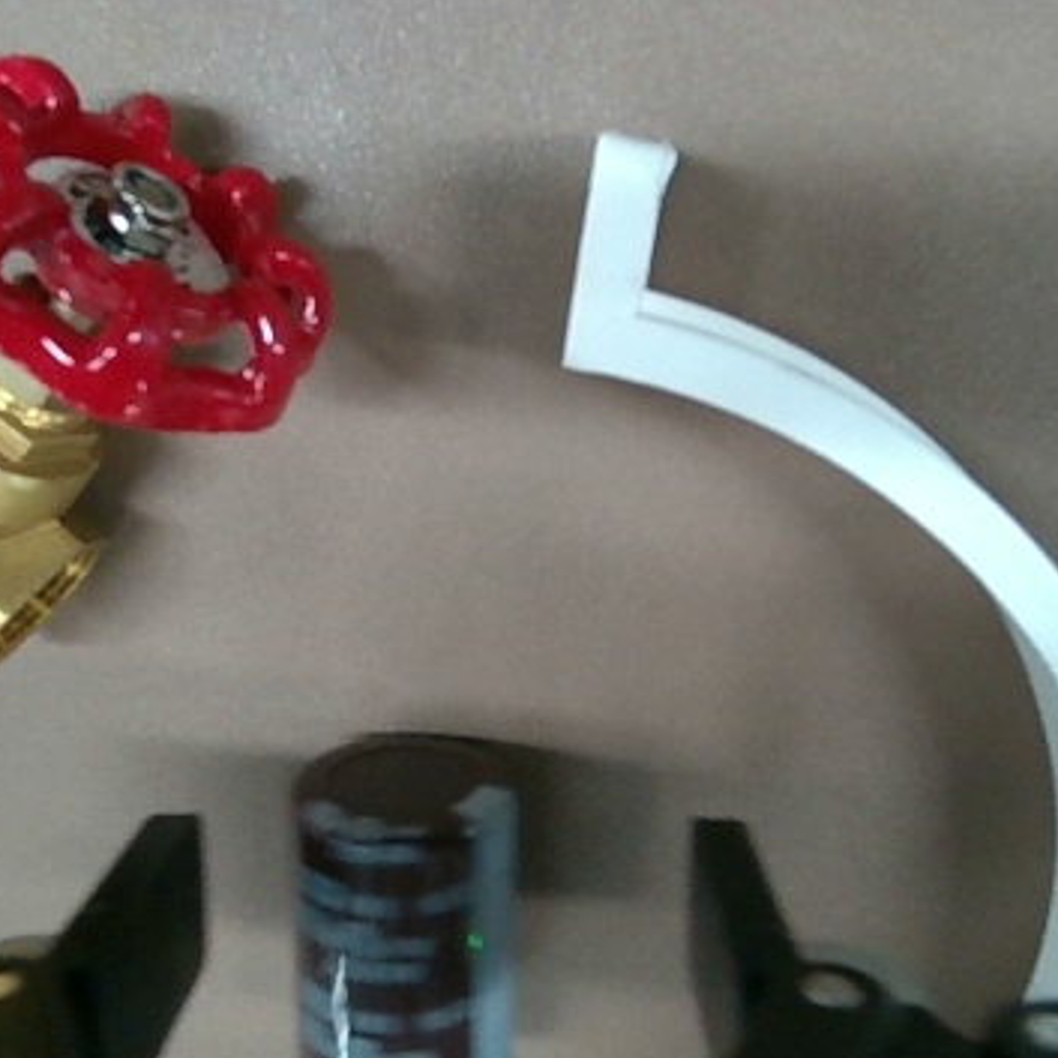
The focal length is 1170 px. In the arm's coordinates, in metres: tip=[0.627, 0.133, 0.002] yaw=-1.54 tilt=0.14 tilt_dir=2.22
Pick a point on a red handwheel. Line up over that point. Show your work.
Red handwheel: pixel (91, 280)
Going straight down, the gripper lands at: (443, 907)
Error right in the picture ≈ -0.025 m
Error up in the picture ≈ 0.088 m
Picture right, in the arm's axes = (cos(yaw), sin(yaw)) = (cos(-1.54), sin(-1.54)) = (0.031, -1.000)
Picture up, in the arm's axes = (-sin(yaw), cos(yaw)) = (1.000, 0.031)
Move = error right × picture right + error up × picture up = -0.025 × (0.031, -1.000) + 0.088 × (1.000, 0.031) = (0.087, 0.028) m
Target = tip + move = (0.627, 0.133) + (0.087, 0.028) = (0.714, 0.161) m
Length of the move = √(0.087² + 0.028²) = 0.091 m
Already lined up (within 0.02 m)? 0.091 ≥ 0.02, so no
